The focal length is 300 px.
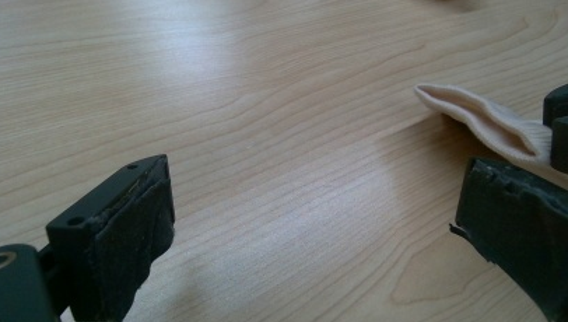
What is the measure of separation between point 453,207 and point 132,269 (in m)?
0.149

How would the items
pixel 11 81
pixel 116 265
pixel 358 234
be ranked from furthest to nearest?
pixel 11 81 → pixel 358 234 → pixel 116 265

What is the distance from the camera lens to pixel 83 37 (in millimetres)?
190

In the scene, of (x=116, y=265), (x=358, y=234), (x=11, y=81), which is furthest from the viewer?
(x=11, y=81)

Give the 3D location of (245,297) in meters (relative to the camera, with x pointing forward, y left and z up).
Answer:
(0.119, 0.015, -0.054)

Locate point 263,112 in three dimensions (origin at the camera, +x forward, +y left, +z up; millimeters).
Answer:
(174, 12, 28)

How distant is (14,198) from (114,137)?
0.047m

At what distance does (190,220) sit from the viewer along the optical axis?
133 millimetres

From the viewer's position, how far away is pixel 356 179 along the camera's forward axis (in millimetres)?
157

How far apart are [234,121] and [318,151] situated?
0.161ft

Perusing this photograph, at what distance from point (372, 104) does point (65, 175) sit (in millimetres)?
169

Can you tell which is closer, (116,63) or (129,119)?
(129,119)

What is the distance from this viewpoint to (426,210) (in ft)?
0.498

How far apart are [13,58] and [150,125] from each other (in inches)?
3.72

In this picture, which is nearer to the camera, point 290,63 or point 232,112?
point 232,112

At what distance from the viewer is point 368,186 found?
15.5 cm

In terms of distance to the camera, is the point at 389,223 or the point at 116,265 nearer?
the point at 116,265

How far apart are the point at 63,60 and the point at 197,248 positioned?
0.467ft

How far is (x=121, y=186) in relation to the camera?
0.071 metres

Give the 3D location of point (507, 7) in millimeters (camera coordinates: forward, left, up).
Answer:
(293, -216, 149)

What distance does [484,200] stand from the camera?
0.071 metres

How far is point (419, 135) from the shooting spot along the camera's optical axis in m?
0.180

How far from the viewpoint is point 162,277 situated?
0.119 m
